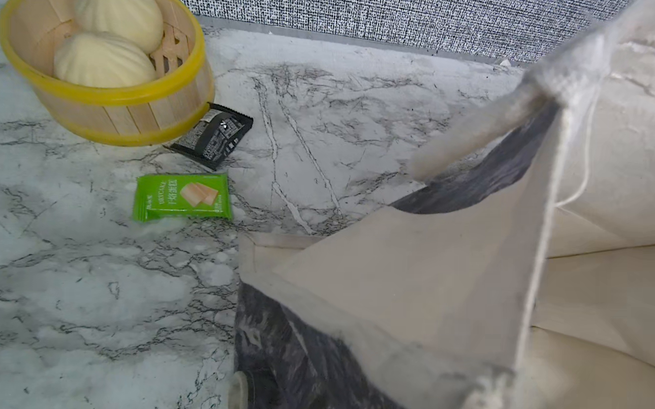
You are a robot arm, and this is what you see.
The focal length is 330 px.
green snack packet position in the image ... (182,196)
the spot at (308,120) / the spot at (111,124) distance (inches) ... 7.8
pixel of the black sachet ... (211,138)
